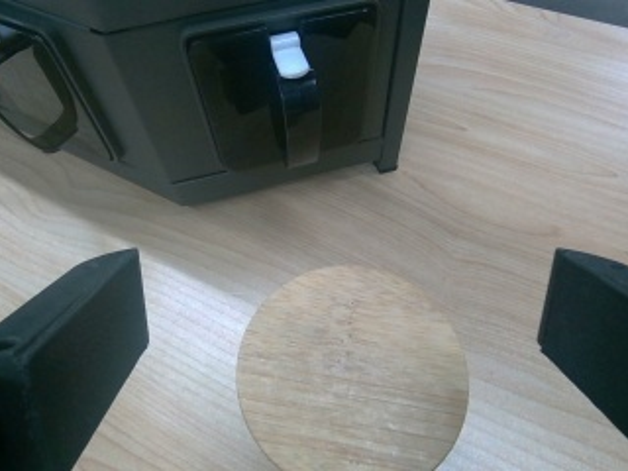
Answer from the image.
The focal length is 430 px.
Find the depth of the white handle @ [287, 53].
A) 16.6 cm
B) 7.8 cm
A
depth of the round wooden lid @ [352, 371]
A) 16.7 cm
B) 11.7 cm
B
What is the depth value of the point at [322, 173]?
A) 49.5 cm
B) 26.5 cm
B
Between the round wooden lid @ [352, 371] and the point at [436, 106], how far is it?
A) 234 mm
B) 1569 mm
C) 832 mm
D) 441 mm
A
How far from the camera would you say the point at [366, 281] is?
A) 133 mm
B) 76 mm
A
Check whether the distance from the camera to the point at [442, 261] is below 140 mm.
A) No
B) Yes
A
